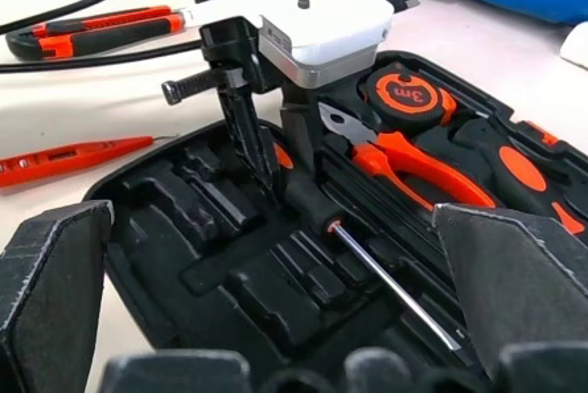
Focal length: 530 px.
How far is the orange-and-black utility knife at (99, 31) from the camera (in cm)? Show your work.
Physical size: about 3.0 cm
Edges: (97, 15), (102, 51)
Apparent size = sqrt((102 - 97)^2 + (51 - 15)^2) = 36 px
Depth = focal length * physical size / apparent size = 530 * 3.0 / 36 = 44.2 cm
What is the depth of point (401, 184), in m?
0.302
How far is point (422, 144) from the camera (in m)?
0.335
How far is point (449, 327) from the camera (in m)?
0.254
